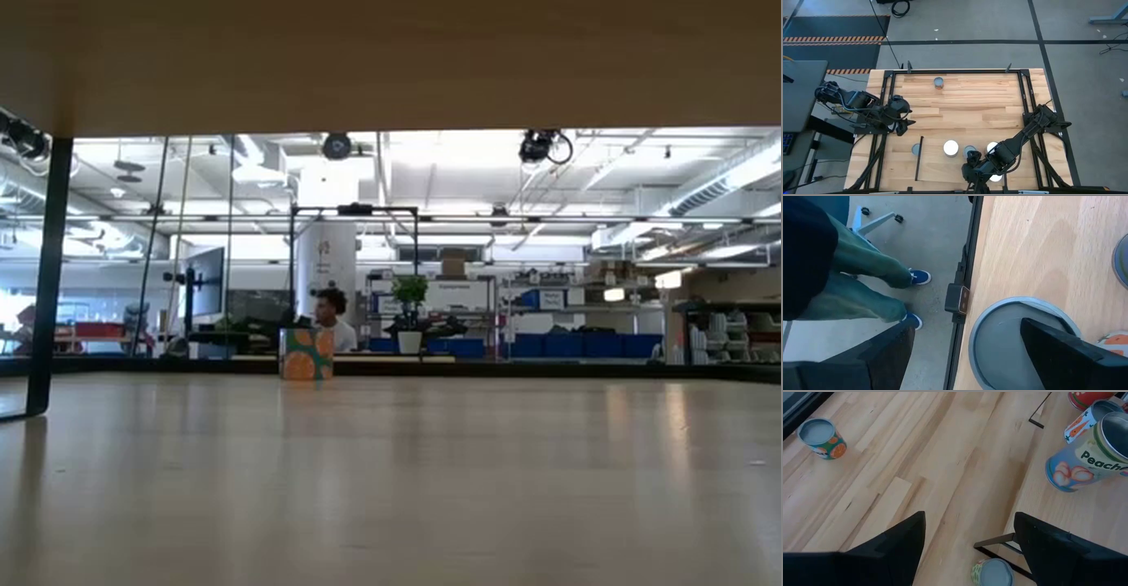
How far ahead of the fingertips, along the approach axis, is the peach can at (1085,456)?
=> Roughly 118 mm ahead of the tips.
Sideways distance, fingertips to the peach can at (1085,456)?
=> 147 mm to the right to line up with the peach can at (1085,456).
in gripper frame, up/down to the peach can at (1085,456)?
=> Looks like 23 mm up.
